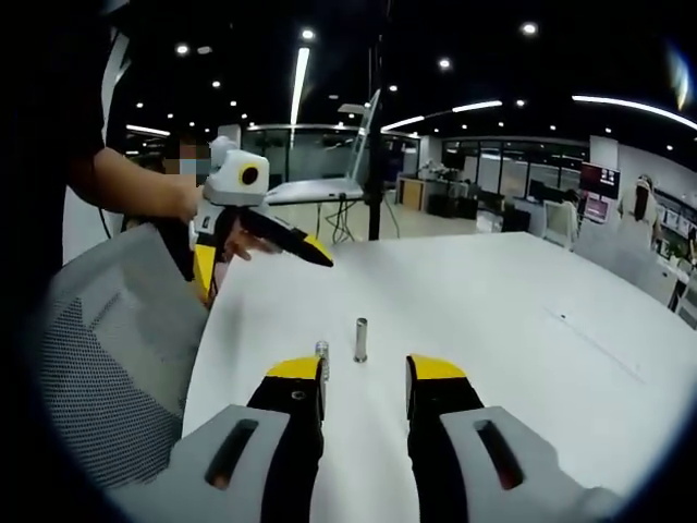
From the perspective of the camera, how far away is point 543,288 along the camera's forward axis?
1.334ft

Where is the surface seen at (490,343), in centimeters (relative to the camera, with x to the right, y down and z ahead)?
(18.3, 12.0, 26.6)

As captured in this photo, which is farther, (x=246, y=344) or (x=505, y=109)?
(x=505, y=109)

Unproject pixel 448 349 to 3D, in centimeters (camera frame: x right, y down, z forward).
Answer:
(11.5, 11.9, 26.4)

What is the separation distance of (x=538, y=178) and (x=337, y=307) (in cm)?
584.1

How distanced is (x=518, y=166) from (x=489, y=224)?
1800mm

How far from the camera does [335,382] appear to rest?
21.6 centimetres

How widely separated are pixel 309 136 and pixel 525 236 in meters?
5.562

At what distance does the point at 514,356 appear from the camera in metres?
0.235

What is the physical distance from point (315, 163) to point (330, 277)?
557.4 centimetres

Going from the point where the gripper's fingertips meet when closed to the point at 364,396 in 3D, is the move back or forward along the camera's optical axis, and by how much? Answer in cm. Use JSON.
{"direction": "forward", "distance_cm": 7.6}

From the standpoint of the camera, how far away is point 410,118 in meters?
5.156

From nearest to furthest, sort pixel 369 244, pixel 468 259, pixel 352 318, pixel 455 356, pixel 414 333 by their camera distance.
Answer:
pixel 455 356
pixel 414 333
pixel 352 318
pixel 468 259
pixel 369 244

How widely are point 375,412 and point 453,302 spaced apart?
249 mm

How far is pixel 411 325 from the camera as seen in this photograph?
0.313 m

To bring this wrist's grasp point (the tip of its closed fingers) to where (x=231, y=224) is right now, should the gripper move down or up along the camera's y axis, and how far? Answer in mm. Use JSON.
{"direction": "up", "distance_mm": 99}

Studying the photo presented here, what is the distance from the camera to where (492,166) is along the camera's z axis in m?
4.891

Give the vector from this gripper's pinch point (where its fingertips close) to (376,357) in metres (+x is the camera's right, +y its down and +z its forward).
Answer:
(0.017, 0.058, 0.128)

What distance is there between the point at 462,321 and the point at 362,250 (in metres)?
0.342

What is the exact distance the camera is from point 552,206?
1.747 m

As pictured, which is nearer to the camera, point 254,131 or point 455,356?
point 455,356

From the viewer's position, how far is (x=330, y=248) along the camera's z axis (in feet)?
1.967

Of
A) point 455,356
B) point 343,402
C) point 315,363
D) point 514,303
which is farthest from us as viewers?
point 514,303

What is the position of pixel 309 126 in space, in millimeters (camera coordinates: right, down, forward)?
(-1229, -3272, 5063)

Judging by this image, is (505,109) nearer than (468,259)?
No

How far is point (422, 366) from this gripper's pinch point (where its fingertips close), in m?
0.045

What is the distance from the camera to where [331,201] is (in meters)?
0.500
